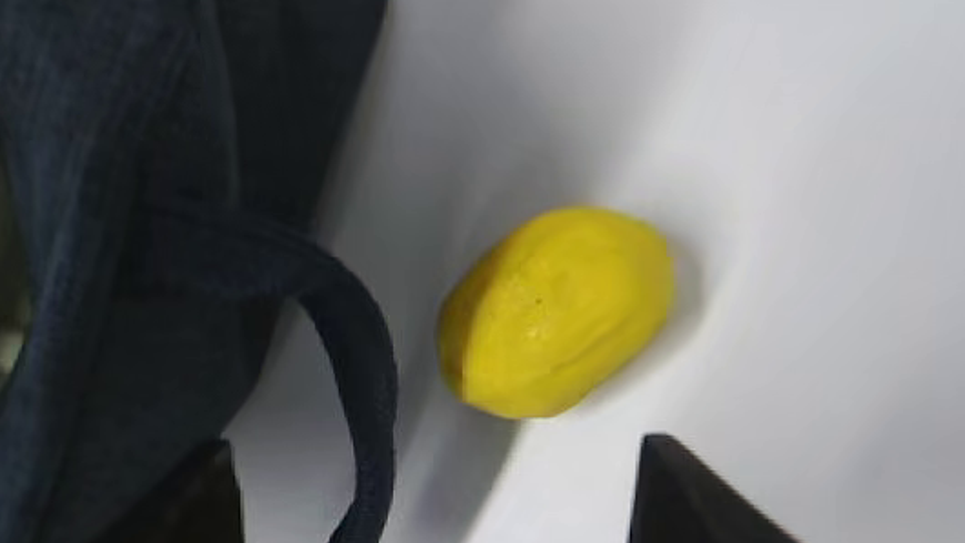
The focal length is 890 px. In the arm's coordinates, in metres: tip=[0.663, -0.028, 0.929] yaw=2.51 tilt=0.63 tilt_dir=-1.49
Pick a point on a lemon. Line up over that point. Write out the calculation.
Lemon: pixel (568, 297)
Where the gripper would land: (641, 417)
Error right in the picture ≈ -0.011 m
Error up in the picture ≈ 0.033 m
Picture right, in the arm's axes = (cos(yaw), sin(yaw)) = (cos(2.51), sin(2.51)) = (-0.807, 0.590)
Picture up, in the arm's axes = (-sin(yaw), cos(yaw)) = (-0.590, -0.807)
Move = error right * picture right + error up * picture up = -0.011 * (-0.807, 0.590) + 0.033 * (-0.590, -0.807) = (-0.011, -0.033) m
New position = tip + move = (0.663, -0.028) + (-0.011, -0.033) = (0.652, -0.061) m
Distance to move = sqrt((-0.011)^2 + (-0.033)^2) = 0.035 m
Lined up before the move (within 0.02 m)? 0.035 >= 0.02, so no
